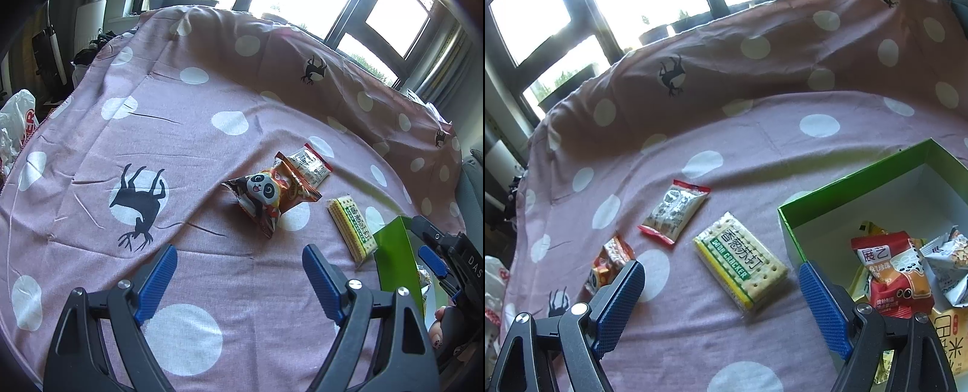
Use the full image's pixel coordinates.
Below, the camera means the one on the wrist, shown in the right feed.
camera range to the surface at (814, 104)	37.4 cm
camera-nearest of the surface at (838, 193) and the white packet near (674, 217)	The surface at (838, 193)
further back: the dotted cloth near (761, 142) or the green box near (863, 179)	The dotted cloth
shallower of the surface at (604, 121) and the soda cracker pack near (743, 267)	The soda cracker pack near (743, 267)
estimated depth of the surface at (845, 42)	35.2 cm
